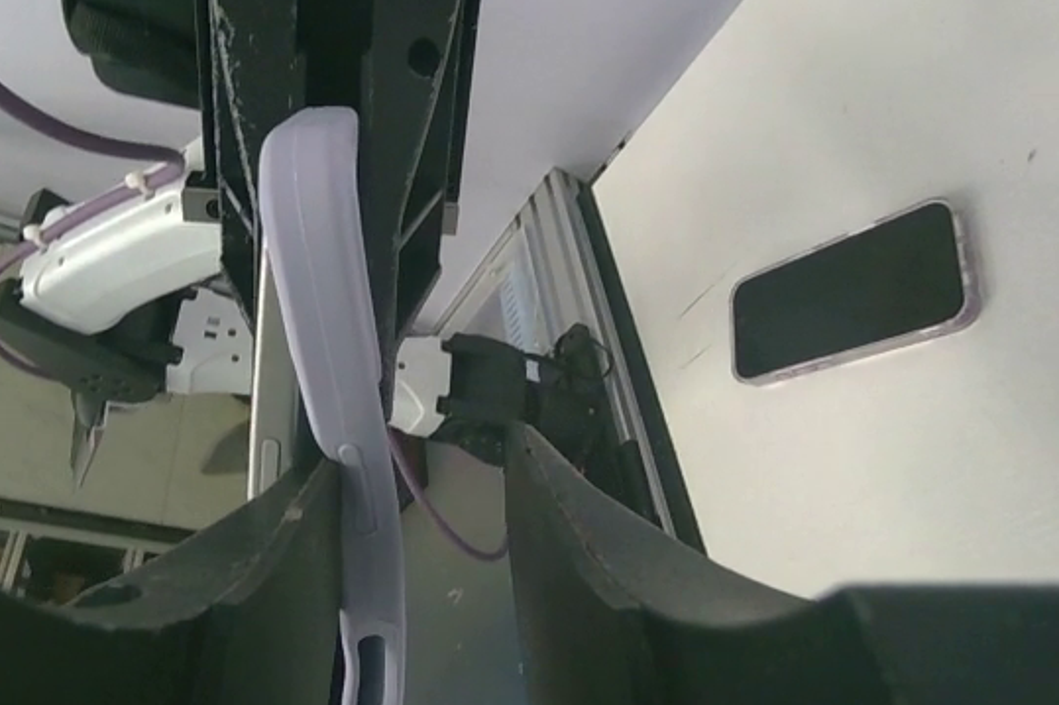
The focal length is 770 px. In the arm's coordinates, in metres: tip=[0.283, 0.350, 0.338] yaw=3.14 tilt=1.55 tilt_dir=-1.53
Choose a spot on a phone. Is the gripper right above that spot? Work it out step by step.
Phone: at (887, 287)
Where the gripper would land: (425, 437)
Gap right in the picture: about -0.042 m (as if seen from straight overhead; perspective puts the point's pixel right of the landing spot)
Gap up in the picture: about 0.202 m
Picture right, in the arm's axes = (cos(yaw), sin(yaw)) = (cos(3.14), sin(3.14)) = (-1.000, 0.002)
Picture up, in the arm's axes = (-sin(yaw), cos(yaw)) = (-0.002, -1.000)
Move = gap right * picture right + gap up * picture up = -0.042 * (-1.000, 0.002) + 0.202 * (-0.002, -1.000) = (0.042, -0.202) m
Target = tip + move = (0.283, 0.350) + (0.042, -0.202) = (0.325, 0.148) m
Distance to move = sqrt(0.042^2 + (-0.202)^2) = 0.206 m
Lined up (within 0.02 m)? 0.206 >= 0.02, so no
